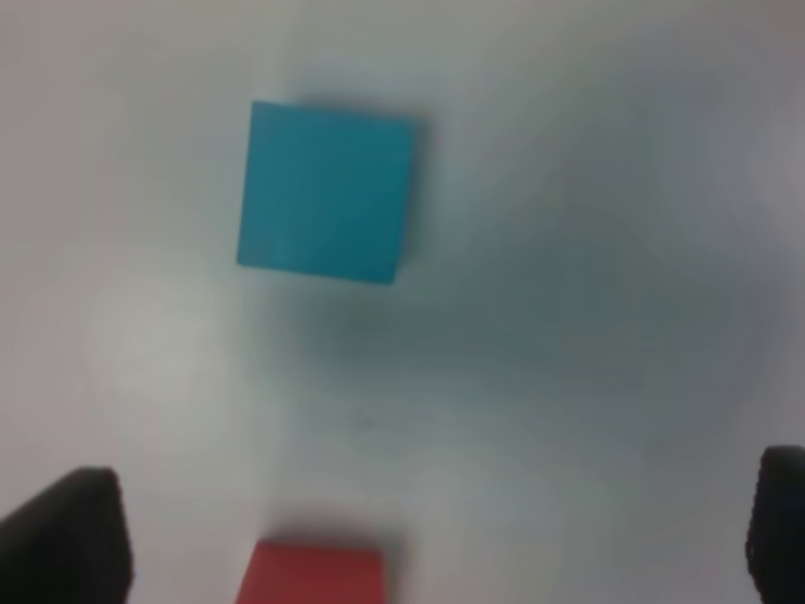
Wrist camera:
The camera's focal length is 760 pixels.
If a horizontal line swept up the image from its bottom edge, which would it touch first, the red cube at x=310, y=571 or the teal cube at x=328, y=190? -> The red cube
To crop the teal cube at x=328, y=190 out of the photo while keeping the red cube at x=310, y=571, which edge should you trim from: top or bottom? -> Top
